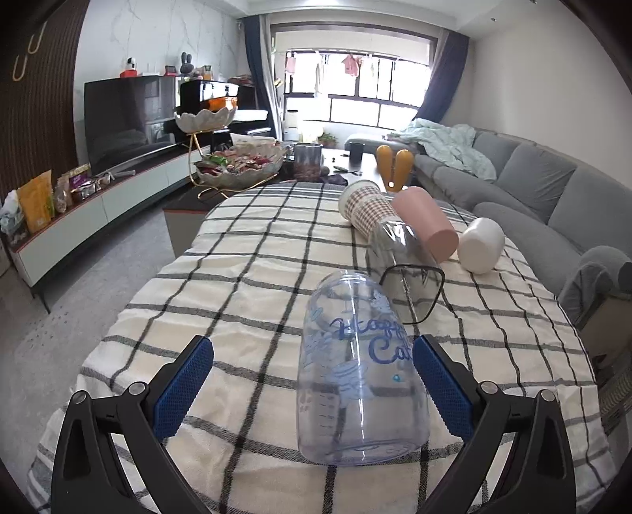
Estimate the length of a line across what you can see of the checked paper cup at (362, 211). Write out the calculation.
Actual size ~ 6.2 cm
Edge pixels: (350, 223), (382, 193)
Size in pixels = sqrt((382 - 350)**2 + (223 - 193)**2) = 44 px
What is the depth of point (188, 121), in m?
0.511
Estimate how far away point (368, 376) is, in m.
0.103
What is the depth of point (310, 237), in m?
0.329
